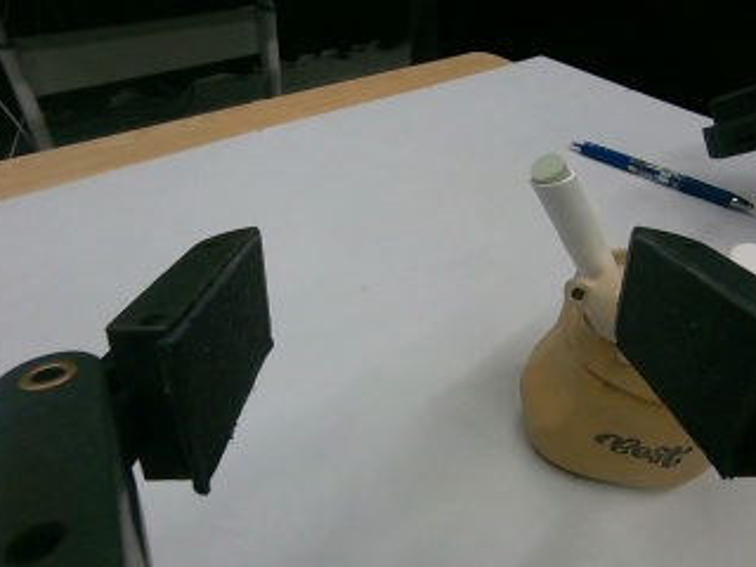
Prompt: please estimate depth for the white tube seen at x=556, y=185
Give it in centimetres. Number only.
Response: 15.1

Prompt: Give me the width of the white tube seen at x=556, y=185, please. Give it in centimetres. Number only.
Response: 1.2

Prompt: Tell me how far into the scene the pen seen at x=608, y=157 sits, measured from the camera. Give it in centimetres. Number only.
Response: 43.6

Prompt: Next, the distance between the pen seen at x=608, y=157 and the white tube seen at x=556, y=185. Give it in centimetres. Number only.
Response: 32.2

